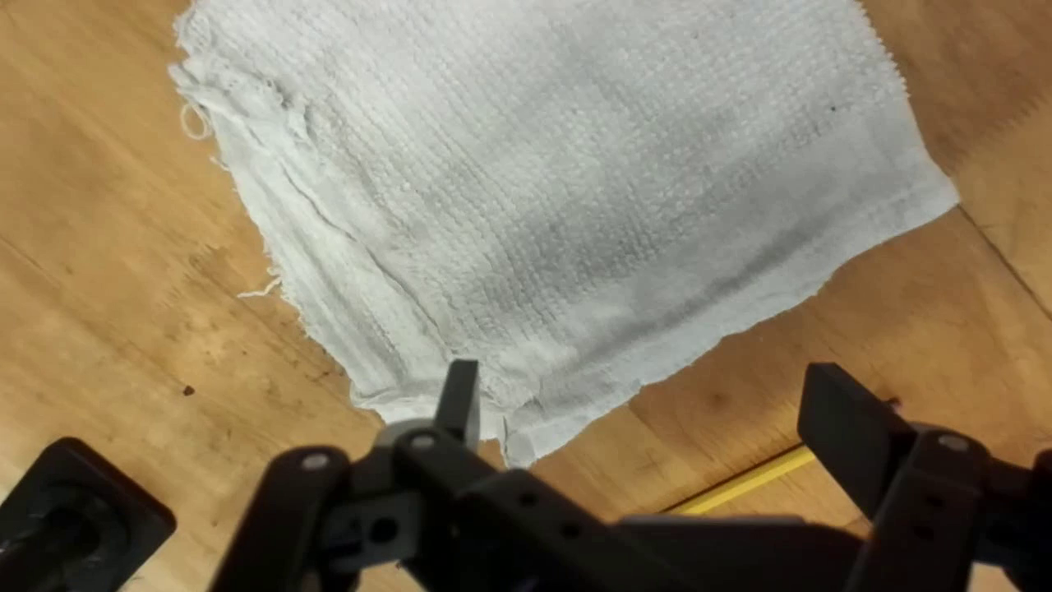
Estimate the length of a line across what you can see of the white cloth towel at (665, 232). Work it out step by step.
Real span ~ 26.9 cm
Opposite edges: (261, 232), (902, 232)
Span in pixels = 902 - 261 = 641 px
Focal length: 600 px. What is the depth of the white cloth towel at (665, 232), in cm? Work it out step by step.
Distance = focal length * real span / span in pixels = 600 * 26.9 / 641 = 25.2 cm
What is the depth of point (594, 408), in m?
0.281
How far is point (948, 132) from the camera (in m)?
0.230
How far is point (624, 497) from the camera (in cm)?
29.9
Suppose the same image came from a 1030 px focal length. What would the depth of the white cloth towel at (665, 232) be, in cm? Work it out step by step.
Distance = focal length * real span / span in pixels = 1030 * 26.9 / 641 = 43.2 cm
